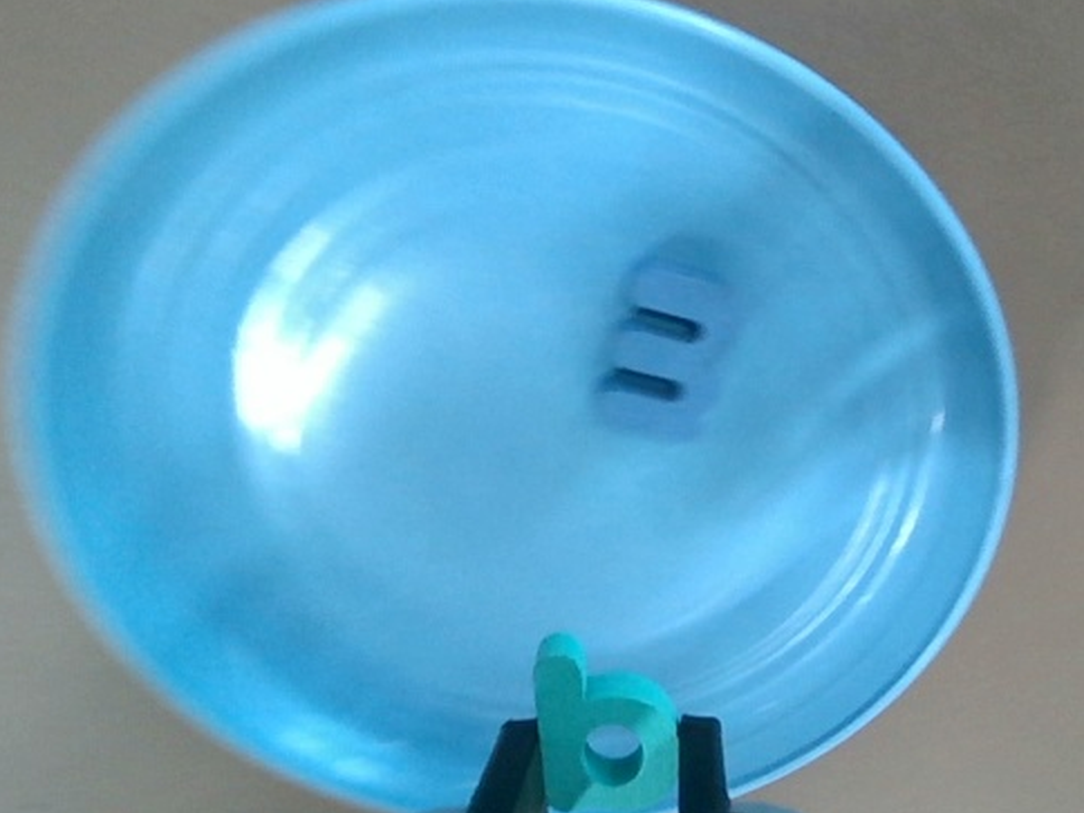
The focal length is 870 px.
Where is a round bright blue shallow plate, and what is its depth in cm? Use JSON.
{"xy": [328, 469], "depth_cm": 19.2}
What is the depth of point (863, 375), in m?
0.19
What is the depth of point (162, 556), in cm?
18.8
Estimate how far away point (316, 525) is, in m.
0.20
